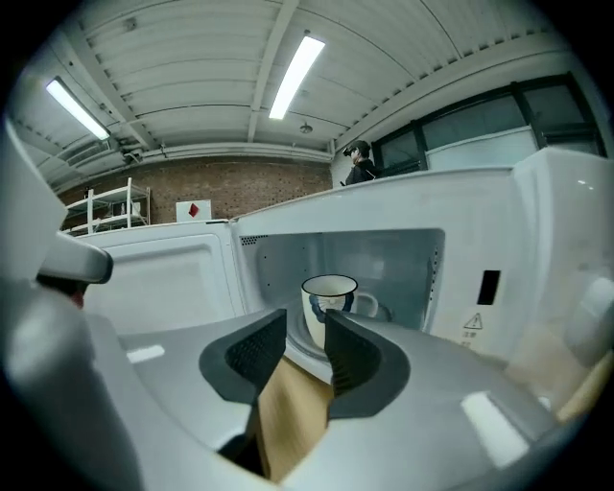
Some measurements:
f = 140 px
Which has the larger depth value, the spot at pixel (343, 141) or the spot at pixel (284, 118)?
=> the spot at pixel (343, 141)
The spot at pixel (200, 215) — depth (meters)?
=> 1.84 m
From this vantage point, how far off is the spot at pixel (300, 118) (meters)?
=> 2.07 m
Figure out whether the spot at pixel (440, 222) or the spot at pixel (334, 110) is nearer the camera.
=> the spot at pixel (440, 222)
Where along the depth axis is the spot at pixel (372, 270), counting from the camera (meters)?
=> 0.37 m
